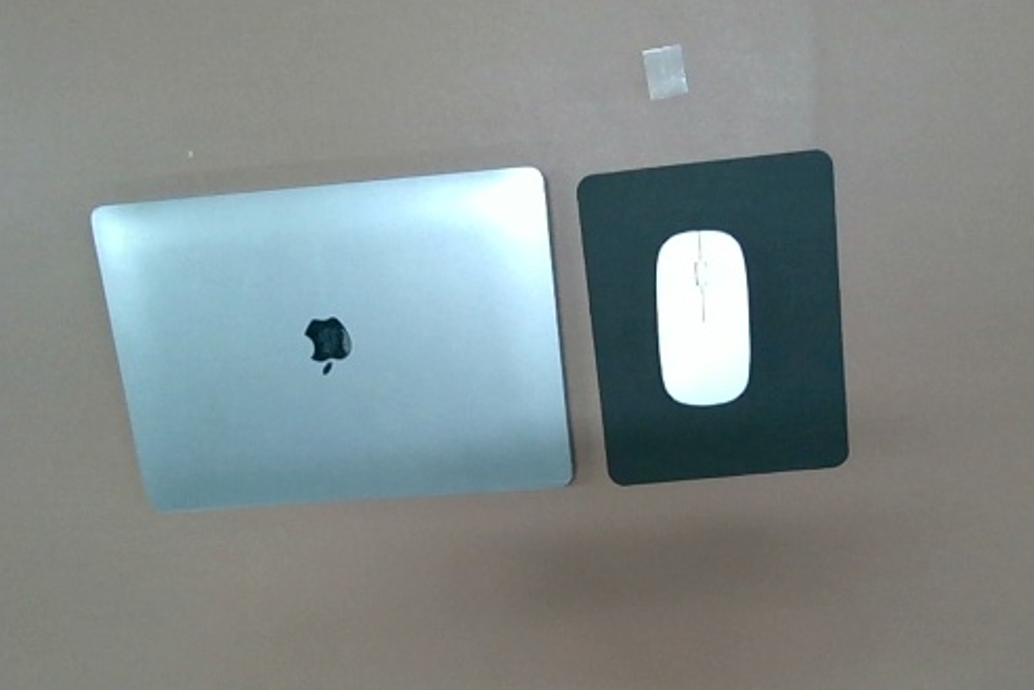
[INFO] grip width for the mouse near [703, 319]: 2 inches
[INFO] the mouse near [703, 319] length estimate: 5 inches
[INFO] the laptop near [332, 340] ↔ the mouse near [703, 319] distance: 10 inches
